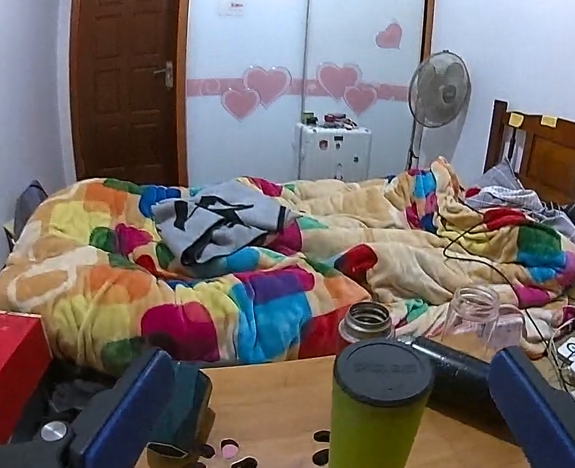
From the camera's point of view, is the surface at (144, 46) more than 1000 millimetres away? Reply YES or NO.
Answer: YES
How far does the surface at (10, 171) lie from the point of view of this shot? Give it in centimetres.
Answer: Roughly 173.1 centimetres
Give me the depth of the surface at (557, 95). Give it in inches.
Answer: Roughly 49.8 inches
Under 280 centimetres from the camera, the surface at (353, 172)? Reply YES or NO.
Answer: YES
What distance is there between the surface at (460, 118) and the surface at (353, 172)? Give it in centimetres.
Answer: Roughly 74.1 centimetres
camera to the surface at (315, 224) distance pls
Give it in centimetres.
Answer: Roughly 99.8 centimetres
